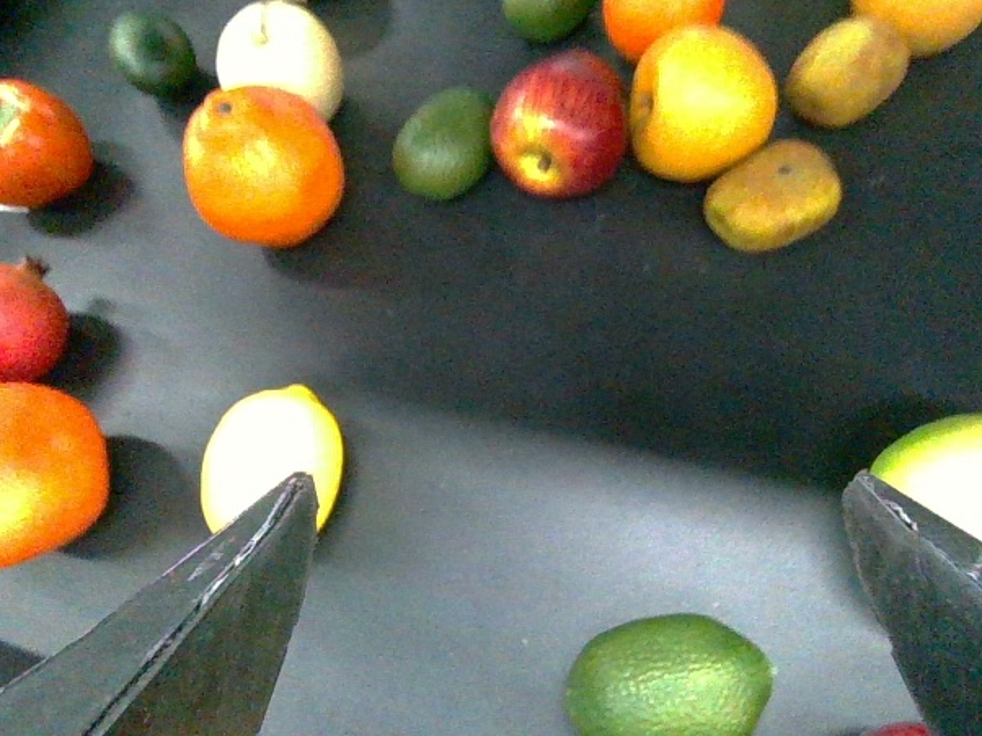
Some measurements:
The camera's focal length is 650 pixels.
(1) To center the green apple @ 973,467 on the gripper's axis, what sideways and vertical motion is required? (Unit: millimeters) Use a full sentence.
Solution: The alignment correction needed for the green apple @ 973,467 in the gripper frame is 163 mm right and 90 mm down.
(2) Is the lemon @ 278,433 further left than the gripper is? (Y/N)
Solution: Y
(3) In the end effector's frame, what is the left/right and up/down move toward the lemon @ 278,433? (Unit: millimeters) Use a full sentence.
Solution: To line the gripper up with the lemon @ 278,433 in its own frame, it should move 124 mm left and 117 mm down.
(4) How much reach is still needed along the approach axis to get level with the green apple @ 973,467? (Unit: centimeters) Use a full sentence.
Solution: The green apple @ 973,467 lies ahead of the gripper tips, along the gripper axis, by 11.4 cm.
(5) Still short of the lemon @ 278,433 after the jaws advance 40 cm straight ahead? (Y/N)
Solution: N
